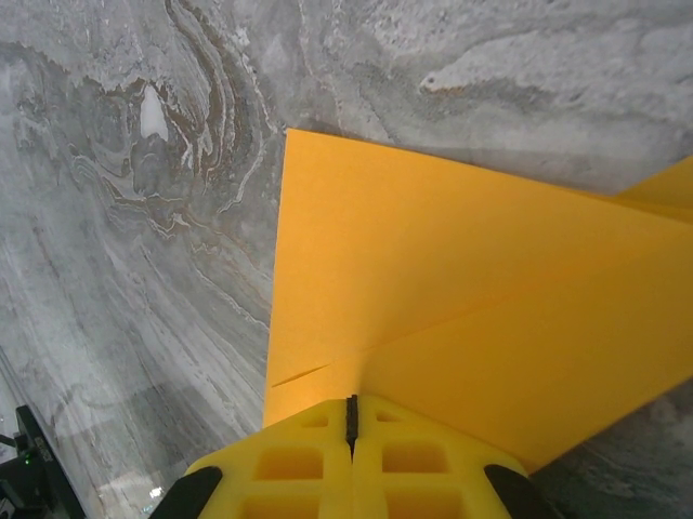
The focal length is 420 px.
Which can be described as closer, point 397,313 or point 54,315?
point 397,313

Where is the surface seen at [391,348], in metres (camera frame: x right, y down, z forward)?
(0.008, 0.017, 0.083)

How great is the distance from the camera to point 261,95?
0.338ft

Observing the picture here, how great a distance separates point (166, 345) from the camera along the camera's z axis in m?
0.17

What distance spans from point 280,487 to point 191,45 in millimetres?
118

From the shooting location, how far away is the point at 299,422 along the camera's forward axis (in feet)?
0.26

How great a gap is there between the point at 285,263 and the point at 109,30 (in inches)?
5.01

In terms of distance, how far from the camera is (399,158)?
75 millimetres

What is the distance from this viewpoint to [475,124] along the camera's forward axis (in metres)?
0.07

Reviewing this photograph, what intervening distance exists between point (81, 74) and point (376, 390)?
190mm

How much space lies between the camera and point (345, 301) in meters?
0.09

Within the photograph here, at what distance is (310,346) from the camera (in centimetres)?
9.9

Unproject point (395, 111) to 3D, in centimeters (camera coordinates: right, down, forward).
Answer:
(0.9, -2.7, 7.7)

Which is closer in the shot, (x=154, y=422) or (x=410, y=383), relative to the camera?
(x=410, y=383)

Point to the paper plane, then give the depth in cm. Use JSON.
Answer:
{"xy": [465, 291], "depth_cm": 7.0}

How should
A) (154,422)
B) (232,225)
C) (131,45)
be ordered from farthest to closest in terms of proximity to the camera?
1. (154,422)
2. (131,45)
3. (232,225)

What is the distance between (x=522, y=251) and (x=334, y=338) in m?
0.05

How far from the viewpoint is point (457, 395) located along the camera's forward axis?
7.5 centimetres
